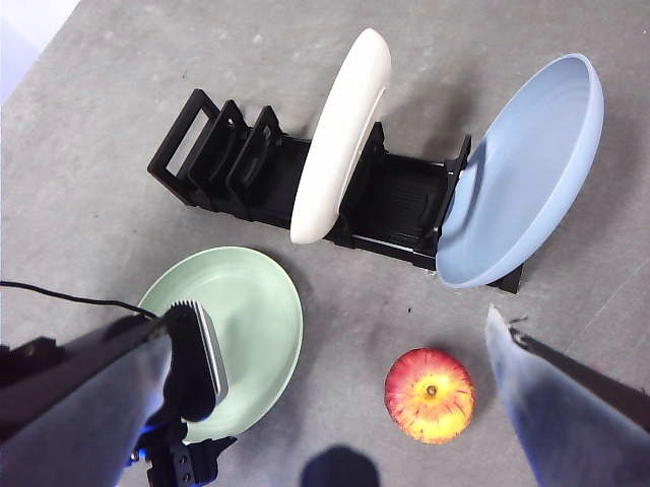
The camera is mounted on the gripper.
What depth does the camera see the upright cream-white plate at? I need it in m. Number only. 0.321
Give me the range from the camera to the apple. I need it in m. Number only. 0.349
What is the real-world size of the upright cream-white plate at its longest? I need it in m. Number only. 0.174
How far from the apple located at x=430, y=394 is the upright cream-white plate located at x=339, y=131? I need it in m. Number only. 0.207
